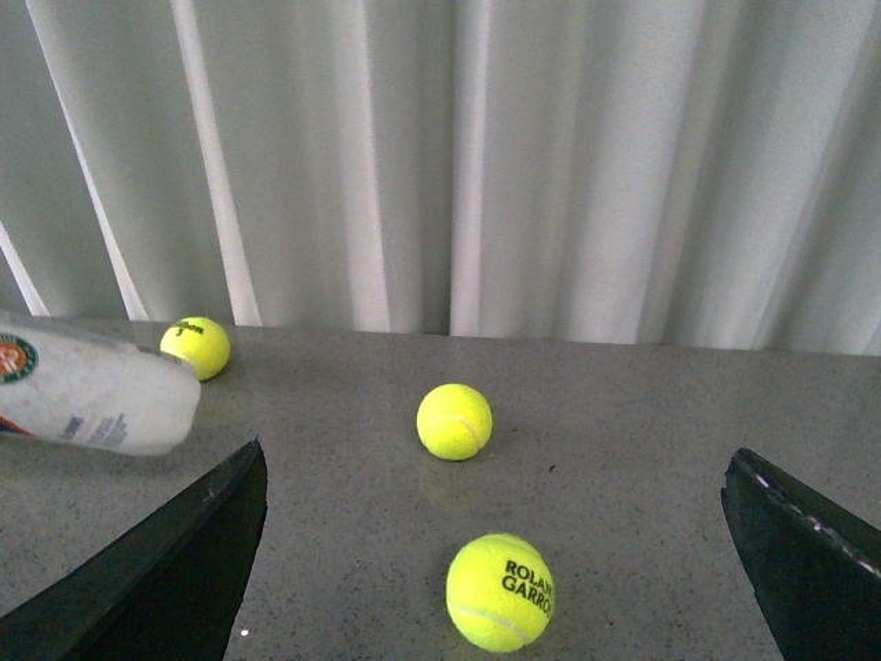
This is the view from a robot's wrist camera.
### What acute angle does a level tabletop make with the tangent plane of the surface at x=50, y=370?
~52°

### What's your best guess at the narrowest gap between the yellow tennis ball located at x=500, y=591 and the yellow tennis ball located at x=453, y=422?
~5.0 in

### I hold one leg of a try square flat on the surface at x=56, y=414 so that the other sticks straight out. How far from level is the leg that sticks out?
~5°

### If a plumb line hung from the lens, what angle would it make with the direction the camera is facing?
~62°

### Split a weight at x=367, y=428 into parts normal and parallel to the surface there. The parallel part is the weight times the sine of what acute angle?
~0°

